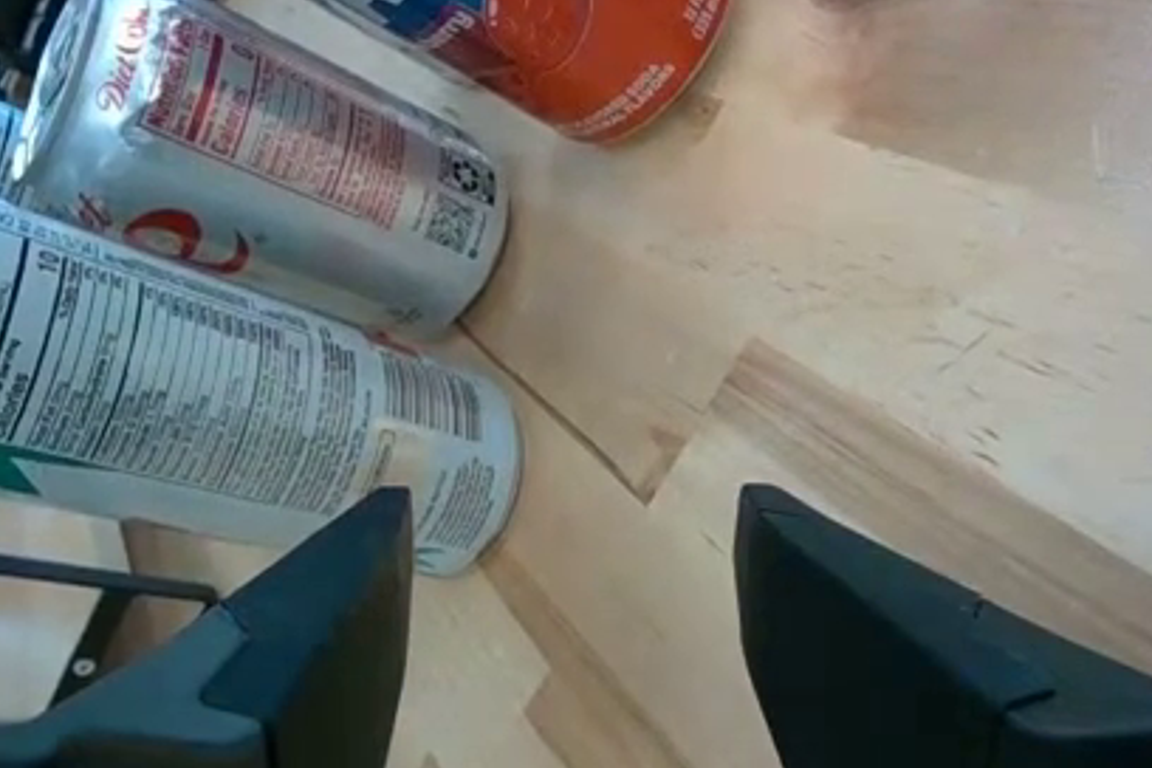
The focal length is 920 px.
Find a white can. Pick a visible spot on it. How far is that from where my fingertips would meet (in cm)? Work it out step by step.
Where the fingertips would meet: pixel (592, 545), depth: about 10.9 cm
White can: pixel (21, 360), depth: about 16.5 cm
Ahead = object depth - fingertip depth = 16.5 - 10.9 = 5.6 cm
Right of the fingertips: about -9.8 cm
Down from the fingertips: about -2.4 cm
Straight-line distance = sqrt(ahead^2 + right^2 + down^2) = sqrt(5.6^2 + (-9.8)^2 + (-2.4)^2) = 11.5 cm
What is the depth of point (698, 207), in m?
0.220
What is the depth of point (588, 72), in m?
0.215
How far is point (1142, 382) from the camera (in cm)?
13.8
